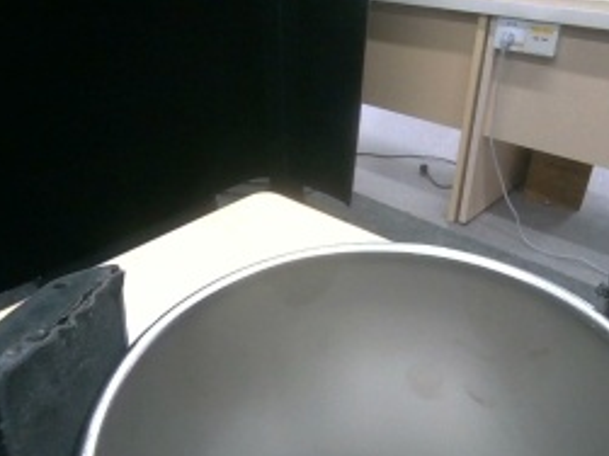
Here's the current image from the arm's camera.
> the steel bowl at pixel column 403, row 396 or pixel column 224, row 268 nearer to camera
Should be the steel bowl at pixel column 403, row 396.
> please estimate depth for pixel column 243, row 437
Maybe 8.8 cm.
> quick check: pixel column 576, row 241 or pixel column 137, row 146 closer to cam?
I'd say pixel column 137, row 146.
